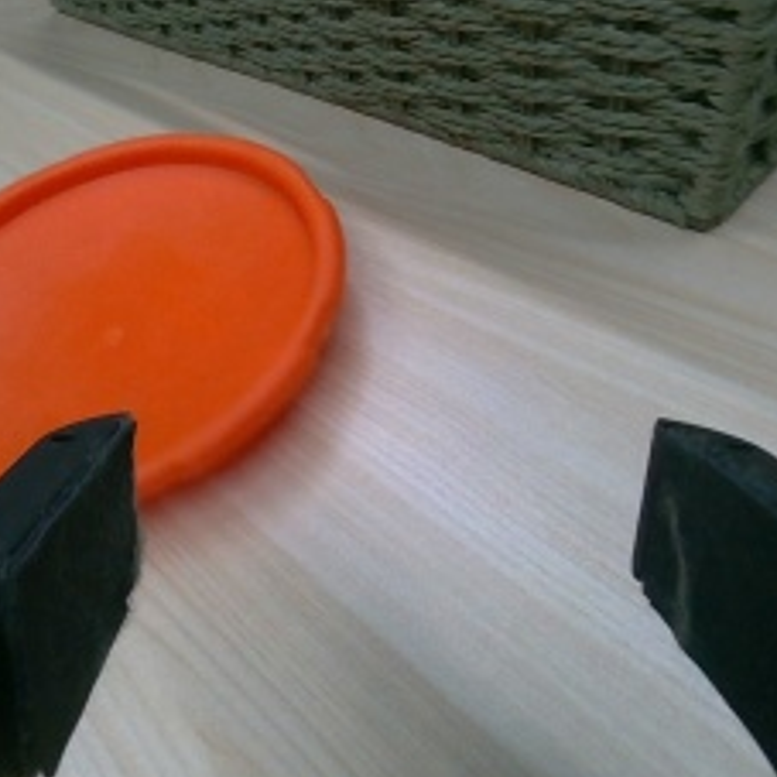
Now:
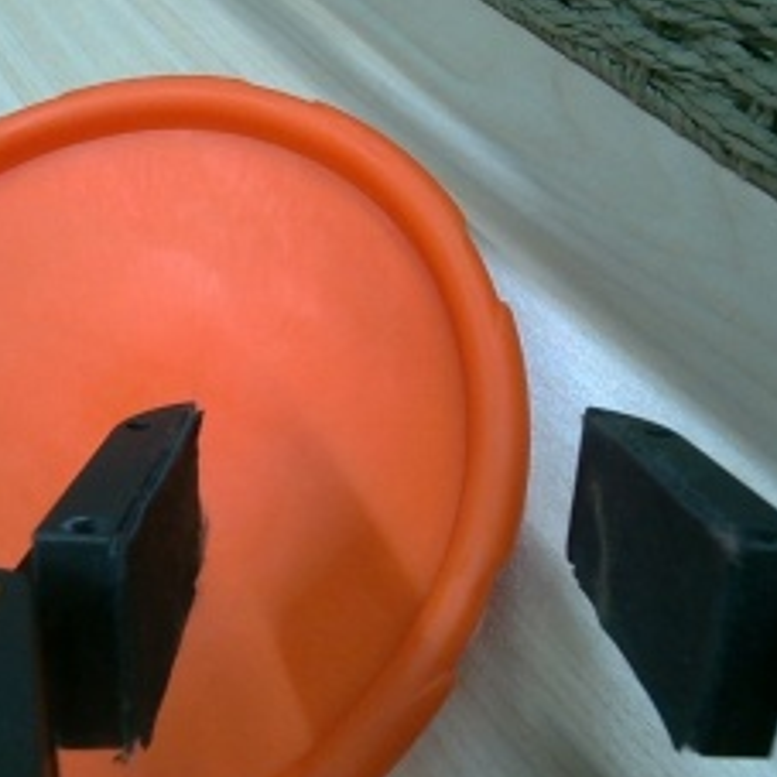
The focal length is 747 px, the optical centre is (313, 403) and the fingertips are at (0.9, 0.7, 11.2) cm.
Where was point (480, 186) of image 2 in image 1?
[324, 180]
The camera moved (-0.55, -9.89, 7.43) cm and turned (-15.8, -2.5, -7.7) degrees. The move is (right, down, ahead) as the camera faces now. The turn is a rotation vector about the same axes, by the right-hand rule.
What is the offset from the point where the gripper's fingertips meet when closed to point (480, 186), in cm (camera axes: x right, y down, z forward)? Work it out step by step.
Match in image 1: (324, 180)
Lens distortion: small
With the camera's turn undone = (324, 180) rotated by (15.8, 2.5, 7.7) degrees = (410, -65)
Shift in y = -65 − 186 = -251 px
Pixels from centre = -65 − 403 = -468 px
Depth = (focal length × move down − pixels from centre × move ahead) ÷ shift = (747 × (-9.89) − (-468) × 7.43) ÷ (-251) = (-7387.83 − (-3477.24)) ÷ (-251) = -3910.59 ÷ (-251) = 15.6 cm
Right of the camera = (x − centre x) × depth ÷ focal length = (480 − 313) × 15.6 ÷ 747 = 3.5 cm
Down from the camera = (y − centre y) × depth ÷ focal length = (186 − 403) × 15.6 ÷ 747 = -4.5 cm
From the fingertips = (right, down, depth) − fingertips = (3.5, -4.5, 15.6) − (0.9, 0.7, 11.2) = (2.6, -5.2, 4.4) cm
Between the fingers? no
